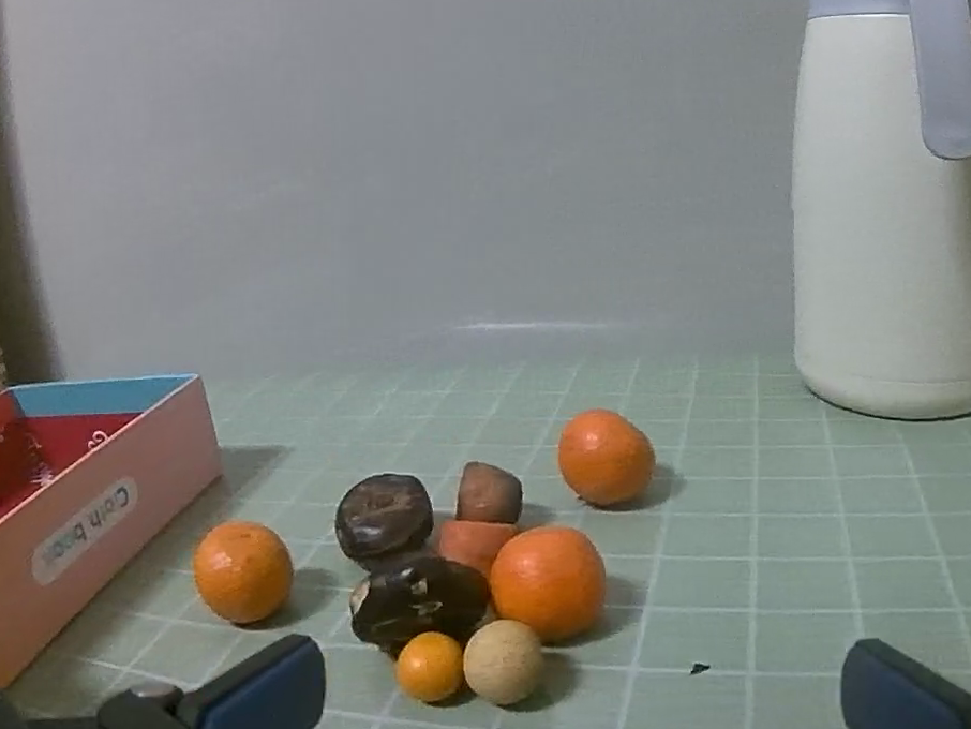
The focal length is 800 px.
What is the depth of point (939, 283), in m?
0.358
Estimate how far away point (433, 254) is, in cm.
56.0
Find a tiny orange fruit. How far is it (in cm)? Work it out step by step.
Position in the image: (602, 450)
Endpoints: (569, 422), (639, 492)
Apparent size = sqrt((639 - 569)**2 + (492 - 422)**2) = 99 px
True size ~ 4.1 cm
Distance = focal length * true size / apparent size = 800 * 4.1 / 99 = 33.1 cm
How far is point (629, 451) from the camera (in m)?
0.326
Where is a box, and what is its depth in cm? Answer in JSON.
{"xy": [125, 456], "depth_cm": 32.2}
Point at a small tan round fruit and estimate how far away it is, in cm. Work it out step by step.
Position in the image: (501, 658)
Endpoints: (503, 620), (503, 705)
Apparent size = 705 - 620 = 85 px
True size ~ 2.5 cm
Distance = focal length * true size / apparent size = 800 * 2.5 / 85 = 23.5 cm
